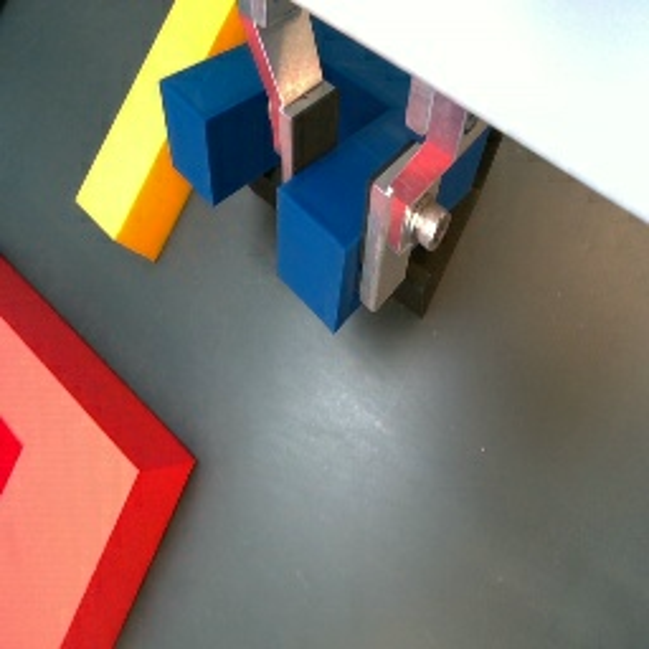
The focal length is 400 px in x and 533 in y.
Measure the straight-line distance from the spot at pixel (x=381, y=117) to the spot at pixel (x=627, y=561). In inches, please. Just about 7 inches.
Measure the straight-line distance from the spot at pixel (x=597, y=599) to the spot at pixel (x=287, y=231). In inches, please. Just about 7 inches.
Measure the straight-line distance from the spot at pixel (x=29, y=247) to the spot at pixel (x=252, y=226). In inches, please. Just about 7 inches.
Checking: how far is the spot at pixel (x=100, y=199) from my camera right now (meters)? 0.23 meters from the camera.
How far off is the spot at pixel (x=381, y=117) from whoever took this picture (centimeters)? Roughly 17 centimeters from the viewpoint.
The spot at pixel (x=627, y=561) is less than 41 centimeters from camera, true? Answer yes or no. yes
